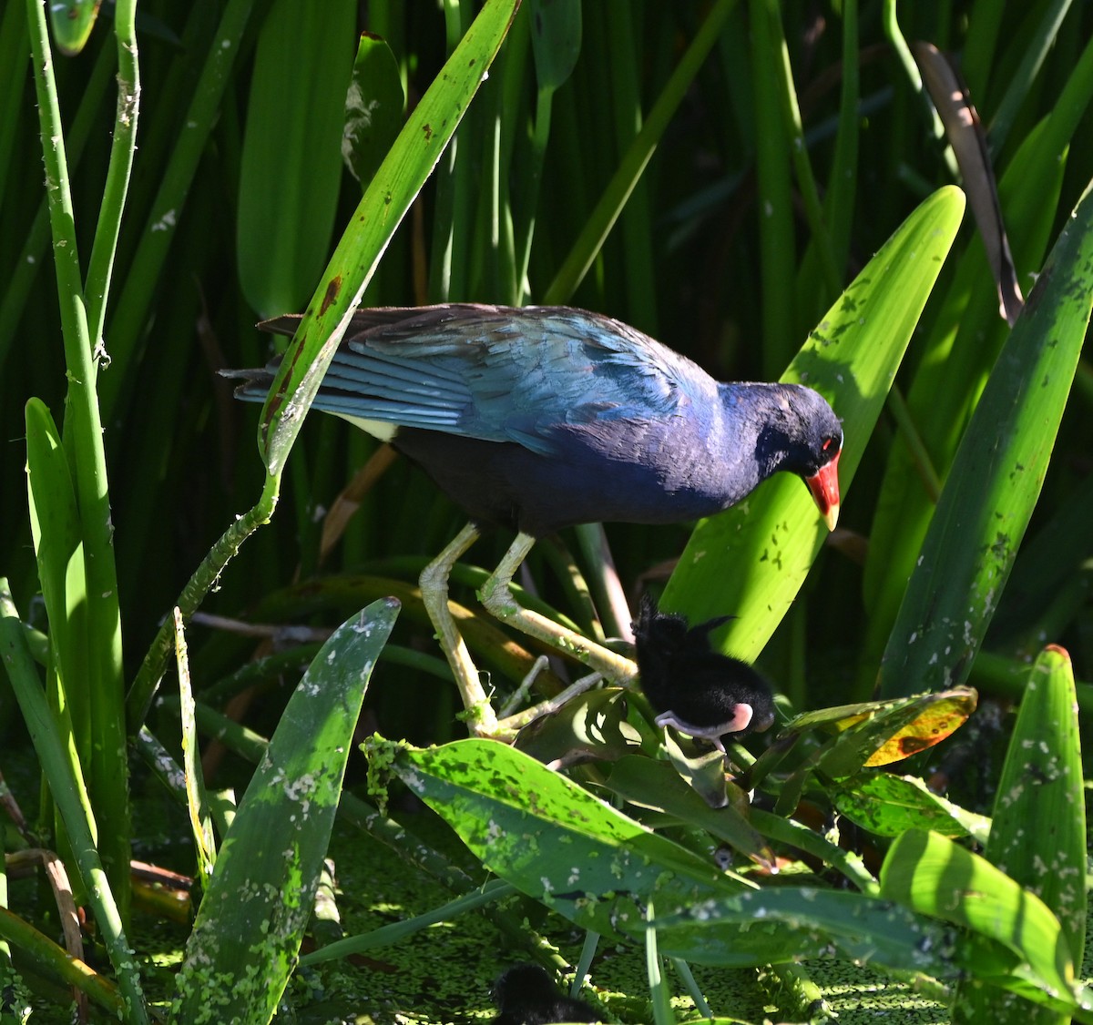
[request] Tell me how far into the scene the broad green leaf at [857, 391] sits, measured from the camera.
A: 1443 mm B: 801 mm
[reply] B
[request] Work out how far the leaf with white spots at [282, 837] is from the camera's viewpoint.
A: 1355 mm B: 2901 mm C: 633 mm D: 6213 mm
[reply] C
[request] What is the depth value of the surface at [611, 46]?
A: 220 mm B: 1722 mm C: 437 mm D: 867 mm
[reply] D
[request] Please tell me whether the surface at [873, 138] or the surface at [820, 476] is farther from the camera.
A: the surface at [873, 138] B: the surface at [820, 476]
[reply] A
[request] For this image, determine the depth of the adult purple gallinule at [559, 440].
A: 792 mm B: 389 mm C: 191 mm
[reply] A
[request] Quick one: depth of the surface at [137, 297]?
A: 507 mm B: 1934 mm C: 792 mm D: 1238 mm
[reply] C
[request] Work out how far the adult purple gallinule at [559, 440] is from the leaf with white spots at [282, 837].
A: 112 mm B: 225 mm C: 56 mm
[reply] B
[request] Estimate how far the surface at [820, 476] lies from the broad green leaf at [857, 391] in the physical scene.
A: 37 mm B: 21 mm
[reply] A
